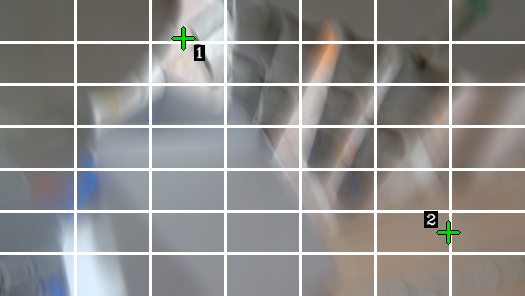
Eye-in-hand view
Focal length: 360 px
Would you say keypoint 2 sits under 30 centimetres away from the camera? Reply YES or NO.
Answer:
NO
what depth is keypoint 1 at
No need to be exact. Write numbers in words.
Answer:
seventy centimetres
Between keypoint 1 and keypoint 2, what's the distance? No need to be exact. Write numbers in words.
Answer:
fifty-five centimetres
